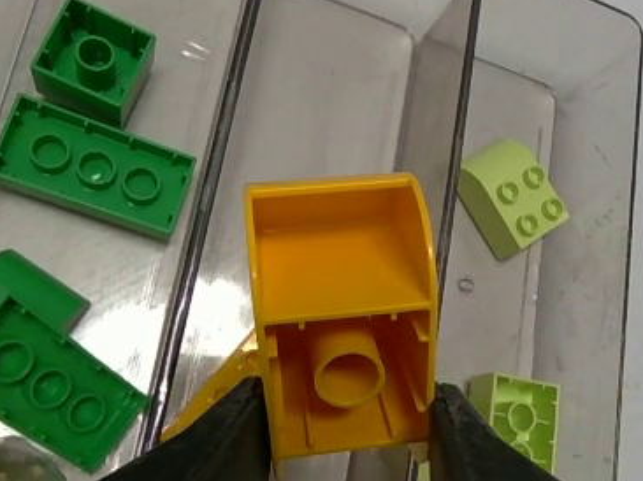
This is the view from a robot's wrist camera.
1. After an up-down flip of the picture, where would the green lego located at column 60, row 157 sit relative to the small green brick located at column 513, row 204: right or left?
left
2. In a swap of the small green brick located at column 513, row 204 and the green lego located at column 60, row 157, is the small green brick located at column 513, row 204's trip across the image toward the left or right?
left
